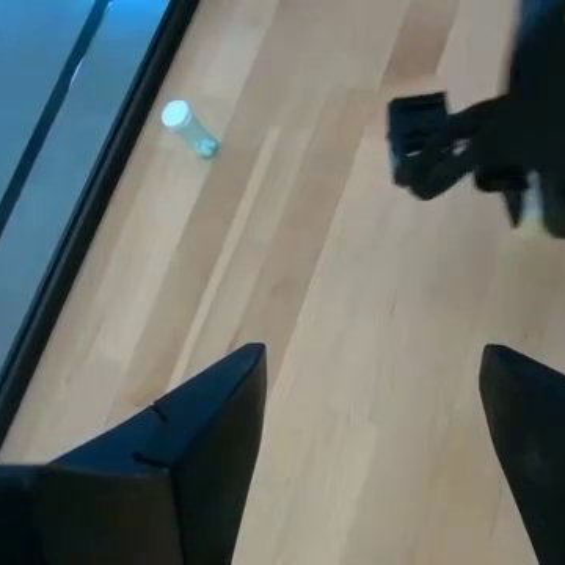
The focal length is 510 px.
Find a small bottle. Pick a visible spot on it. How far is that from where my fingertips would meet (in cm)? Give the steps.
Where the fingertips would meet: pixel (373, 376), depth ≈ 11.0 cm
Small bottle: pixel (181, 120), depth ≈ 44.5 cm
Forward = object depth − fingertip depth = 44.5 − 11.0 = 33.5 cm
Right of the fingertips ≈ -13.8 cm
Down from the fingertips ≈ -16.7 cm
Distance = √(forward² + right² + down²) = √(33.5² + (-13.8)² + (-16.7)²) = 39.9 cm
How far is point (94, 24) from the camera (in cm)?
195.9
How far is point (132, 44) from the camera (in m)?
1.821
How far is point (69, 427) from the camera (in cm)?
46.0
